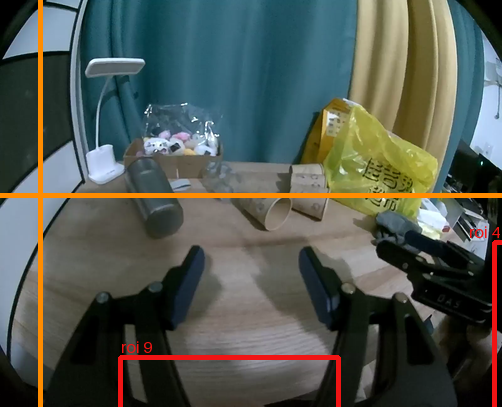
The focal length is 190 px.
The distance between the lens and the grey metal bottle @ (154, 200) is 0.27m.
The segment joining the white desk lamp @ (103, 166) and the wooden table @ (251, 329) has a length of 0.51m.
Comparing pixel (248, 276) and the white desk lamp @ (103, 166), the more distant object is the white desk lamp @ (103, 166).
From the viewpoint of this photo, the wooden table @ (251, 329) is 0.20m away.
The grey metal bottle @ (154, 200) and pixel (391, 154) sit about 0.50m from each other.
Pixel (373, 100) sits 0.50m from the camera.
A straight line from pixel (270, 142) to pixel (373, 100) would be 0.42m long.
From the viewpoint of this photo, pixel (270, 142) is 0.57m away.
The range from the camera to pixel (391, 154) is 0.35m.
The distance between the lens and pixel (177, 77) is 0.39m.
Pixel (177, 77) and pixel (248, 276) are 0.48m apart.
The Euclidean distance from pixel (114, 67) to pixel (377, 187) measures 0.68m.
